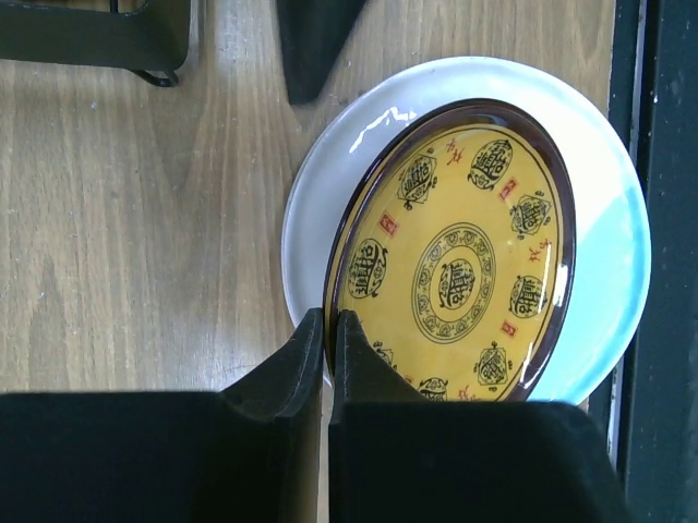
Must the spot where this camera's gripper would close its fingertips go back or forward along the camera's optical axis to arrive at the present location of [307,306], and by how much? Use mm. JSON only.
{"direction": "forward", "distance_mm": 71}

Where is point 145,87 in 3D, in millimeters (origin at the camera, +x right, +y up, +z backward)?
(-106, 92, -218)

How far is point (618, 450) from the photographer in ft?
0.928

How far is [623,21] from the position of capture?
26.1cm

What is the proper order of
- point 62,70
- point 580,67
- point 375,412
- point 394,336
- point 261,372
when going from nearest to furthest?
point 375,412 → point 261,372 → point 394,336 → point 62,70 → point 580,67

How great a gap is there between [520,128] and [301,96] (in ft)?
0.366

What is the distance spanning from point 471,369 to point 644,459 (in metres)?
0.181

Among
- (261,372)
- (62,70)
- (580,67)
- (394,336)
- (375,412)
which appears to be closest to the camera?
(375,412)

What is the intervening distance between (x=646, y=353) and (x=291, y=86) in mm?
291

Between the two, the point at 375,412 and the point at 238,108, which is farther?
the point at 238,108

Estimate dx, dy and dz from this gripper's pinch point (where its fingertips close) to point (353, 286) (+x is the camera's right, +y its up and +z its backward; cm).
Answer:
(0.7, 1.2, -0.7)

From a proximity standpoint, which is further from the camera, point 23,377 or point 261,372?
point 23,377

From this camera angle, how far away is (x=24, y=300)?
21.6cm

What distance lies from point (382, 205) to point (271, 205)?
3.62 inches

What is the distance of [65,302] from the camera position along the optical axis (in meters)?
0.219

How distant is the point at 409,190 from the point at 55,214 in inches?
7.11

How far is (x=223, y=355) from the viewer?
0.233 metres

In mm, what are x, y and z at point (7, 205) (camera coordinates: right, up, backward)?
(-173, 31, -212)

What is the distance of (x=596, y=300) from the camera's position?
248mm

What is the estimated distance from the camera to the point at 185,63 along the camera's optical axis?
0.220 m

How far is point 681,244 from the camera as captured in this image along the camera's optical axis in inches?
10.88

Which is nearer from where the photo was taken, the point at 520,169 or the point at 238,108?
the point at 520,169

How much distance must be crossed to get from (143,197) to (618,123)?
28.6cm

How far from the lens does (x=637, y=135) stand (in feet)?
0.883

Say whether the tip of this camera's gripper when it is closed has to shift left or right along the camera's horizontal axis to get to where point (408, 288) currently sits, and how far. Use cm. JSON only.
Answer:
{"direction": "right", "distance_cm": 3.0}

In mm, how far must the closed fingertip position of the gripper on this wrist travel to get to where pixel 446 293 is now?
65

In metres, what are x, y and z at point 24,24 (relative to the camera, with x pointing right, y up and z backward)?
(-0.118, 0.087, -0.153)
